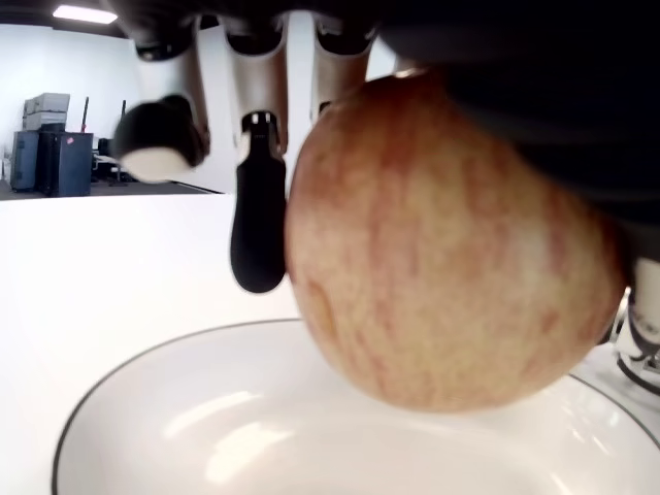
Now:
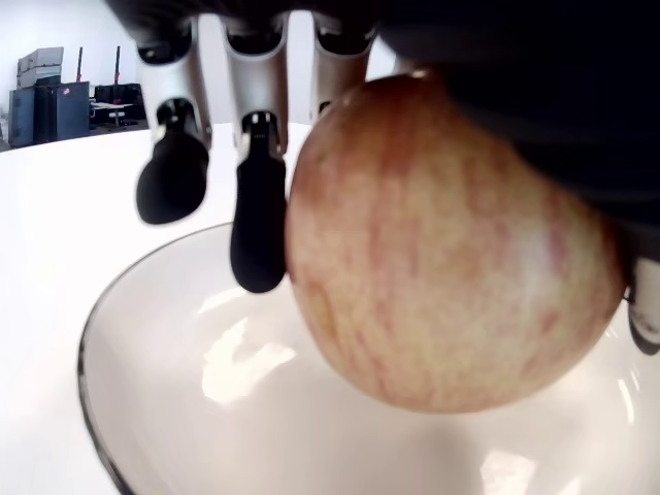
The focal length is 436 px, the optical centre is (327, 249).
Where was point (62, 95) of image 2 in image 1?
[65, 144]
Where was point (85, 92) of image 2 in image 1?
[88, 143]
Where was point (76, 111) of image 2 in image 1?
[79, 162]
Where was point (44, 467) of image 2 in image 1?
out of view
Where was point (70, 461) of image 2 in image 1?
out of view
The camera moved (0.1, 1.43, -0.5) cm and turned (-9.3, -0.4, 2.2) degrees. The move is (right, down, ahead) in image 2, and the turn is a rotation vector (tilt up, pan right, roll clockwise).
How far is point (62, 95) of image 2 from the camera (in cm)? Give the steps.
Match in image 1: (65, 144)
Lens distortion: too large to triangulate
Depth by eye ≈ 305.7 cm
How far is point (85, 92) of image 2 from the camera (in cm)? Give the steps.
Match in image 1: (88, 143)
Lens distortion: too large to triangulate
Depth by eye ≈ 326.0 cm
